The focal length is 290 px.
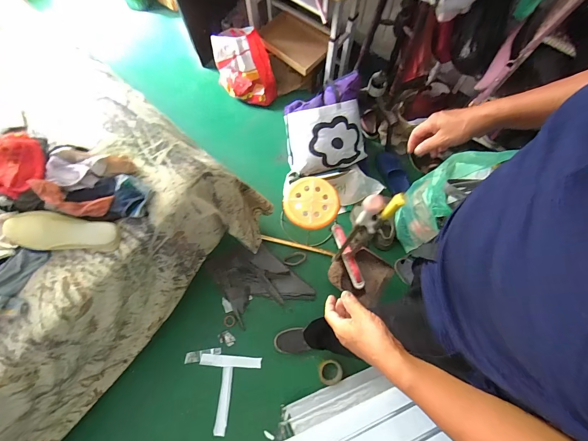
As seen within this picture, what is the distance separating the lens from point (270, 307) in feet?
4.49

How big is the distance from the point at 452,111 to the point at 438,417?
495 mm

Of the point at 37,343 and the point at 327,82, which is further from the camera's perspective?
the point at 327,82

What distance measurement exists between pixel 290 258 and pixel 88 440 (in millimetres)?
1115

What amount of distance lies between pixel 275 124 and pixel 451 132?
54.98 inches

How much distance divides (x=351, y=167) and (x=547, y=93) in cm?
99.8

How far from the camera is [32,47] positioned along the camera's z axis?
1.07m

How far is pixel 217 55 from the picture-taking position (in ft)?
5.48

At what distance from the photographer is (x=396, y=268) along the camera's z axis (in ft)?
4.60

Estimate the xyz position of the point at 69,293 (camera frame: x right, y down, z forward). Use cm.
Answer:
(-54.7, 17.9, 71.5)

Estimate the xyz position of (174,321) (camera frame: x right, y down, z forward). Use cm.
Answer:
(-56.6, 48.0, 139.7)

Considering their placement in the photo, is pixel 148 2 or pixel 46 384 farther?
pixel 148 2

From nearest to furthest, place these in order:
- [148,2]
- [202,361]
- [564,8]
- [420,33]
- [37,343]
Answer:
[37,343] < [564,8] < [420,33] < [202,361] < [148,2]

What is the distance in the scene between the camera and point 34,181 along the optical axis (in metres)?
0.69

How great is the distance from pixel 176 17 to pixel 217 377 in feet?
8.05

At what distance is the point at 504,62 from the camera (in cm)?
94.3

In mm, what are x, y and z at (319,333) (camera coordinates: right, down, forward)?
(106, 475, 1239)

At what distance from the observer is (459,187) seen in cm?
107.9

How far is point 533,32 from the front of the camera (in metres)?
0.88

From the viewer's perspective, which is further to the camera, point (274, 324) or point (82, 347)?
point (274, 324)

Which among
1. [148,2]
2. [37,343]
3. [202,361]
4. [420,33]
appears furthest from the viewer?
[148,2]

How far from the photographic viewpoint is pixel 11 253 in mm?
696

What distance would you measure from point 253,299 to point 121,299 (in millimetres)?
621
